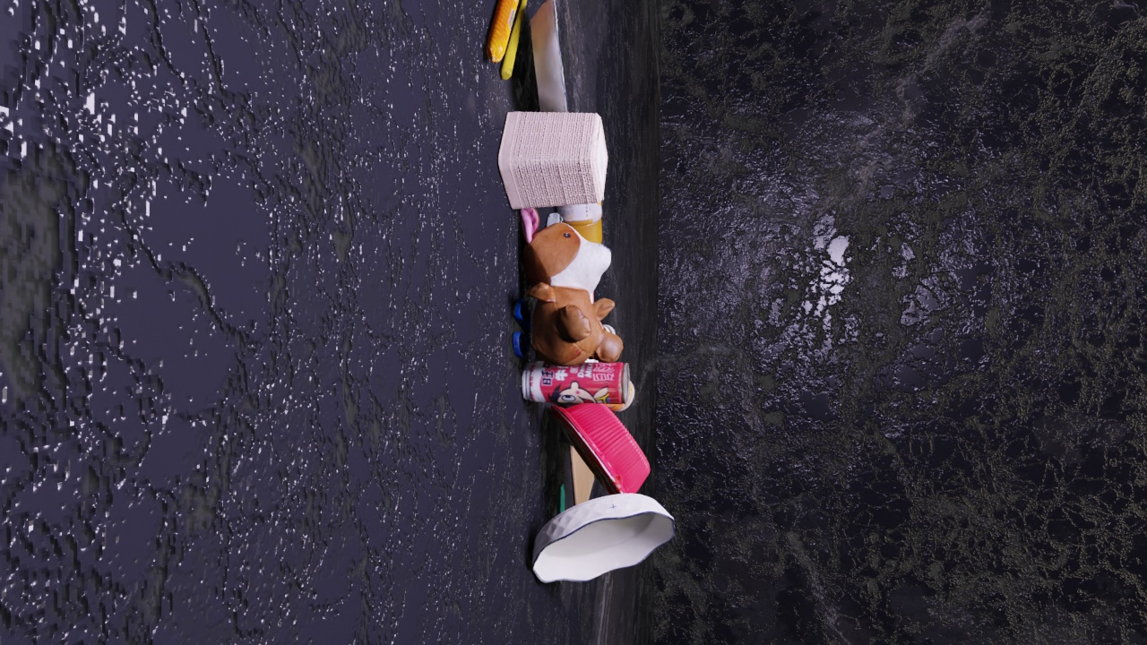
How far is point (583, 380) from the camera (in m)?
1.028
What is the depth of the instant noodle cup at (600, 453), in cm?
119.1
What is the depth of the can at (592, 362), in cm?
130.3
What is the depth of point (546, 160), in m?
0.923
